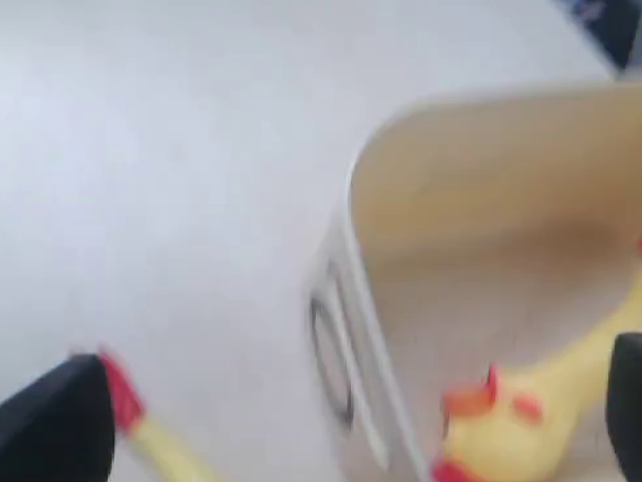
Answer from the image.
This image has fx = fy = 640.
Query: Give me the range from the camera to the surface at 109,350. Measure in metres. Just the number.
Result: 0.323
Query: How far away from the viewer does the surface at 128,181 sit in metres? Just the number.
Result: 0.358
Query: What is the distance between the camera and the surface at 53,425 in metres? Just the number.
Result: 0.086
